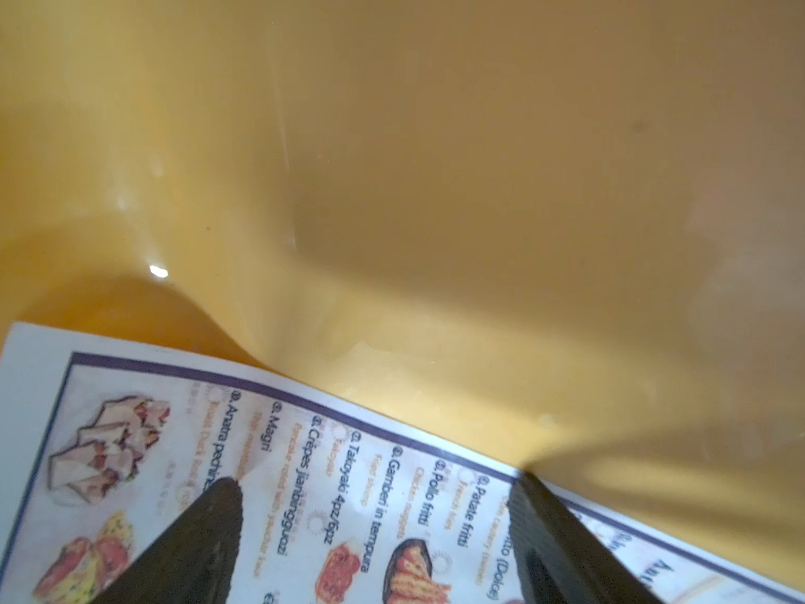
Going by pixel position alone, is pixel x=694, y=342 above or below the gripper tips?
above
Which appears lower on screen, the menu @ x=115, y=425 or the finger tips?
the finger tips
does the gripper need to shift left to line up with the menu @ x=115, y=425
yes
